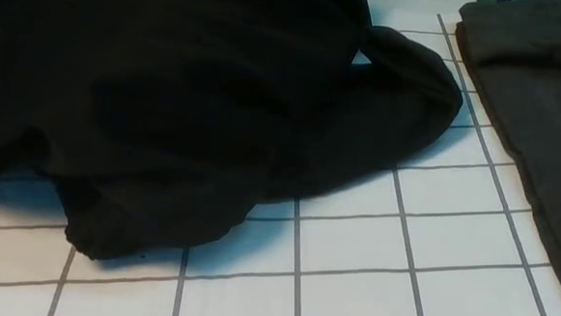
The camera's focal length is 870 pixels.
Is it the case that point [495, 107] is closer to the camera than point [310, 290]? (yes/no) No
I'd like to know the distance between point [287, 57] and point [181, 91]. (Unit: cm) Just the number. 6.6
Check: point [367, 227] nearer than 68 centimeters to camera? (yes/no) Yes
Say the depth of point [287, 57]. (Unit: cm) Just the number. 40.7
